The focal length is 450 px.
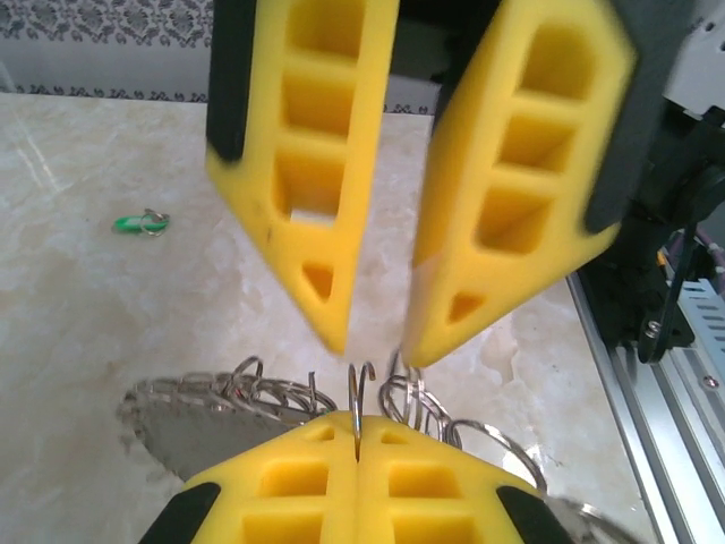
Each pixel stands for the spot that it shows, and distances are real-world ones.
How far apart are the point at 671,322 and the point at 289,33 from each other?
0.378 metres

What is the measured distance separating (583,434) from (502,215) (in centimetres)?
28.3

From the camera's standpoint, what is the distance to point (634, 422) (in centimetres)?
30.6

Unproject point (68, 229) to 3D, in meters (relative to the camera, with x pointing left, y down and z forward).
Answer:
(0.267, -0.043, 0.412)

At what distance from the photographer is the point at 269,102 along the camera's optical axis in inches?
2.58

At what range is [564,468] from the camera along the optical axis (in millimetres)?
284

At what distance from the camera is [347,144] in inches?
2.61

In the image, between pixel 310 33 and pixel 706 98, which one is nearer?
pixel 310 33

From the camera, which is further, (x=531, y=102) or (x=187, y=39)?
(x=187, y=39)

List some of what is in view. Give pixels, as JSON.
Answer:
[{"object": "keyring", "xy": [171, 391]}]

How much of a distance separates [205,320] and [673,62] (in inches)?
13.26

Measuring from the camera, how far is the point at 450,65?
10.7 centimetres

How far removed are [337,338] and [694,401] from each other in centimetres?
35.6

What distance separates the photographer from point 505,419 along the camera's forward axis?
30.4 centimetres

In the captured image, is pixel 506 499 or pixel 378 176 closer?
pixel 506 499

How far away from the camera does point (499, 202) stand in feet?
0.235

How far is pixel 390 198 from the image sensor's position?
45.7 centimetres

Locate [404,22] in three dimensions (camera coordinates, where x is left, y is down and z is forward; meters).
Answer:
(-0.011, -0.057, 0.100)
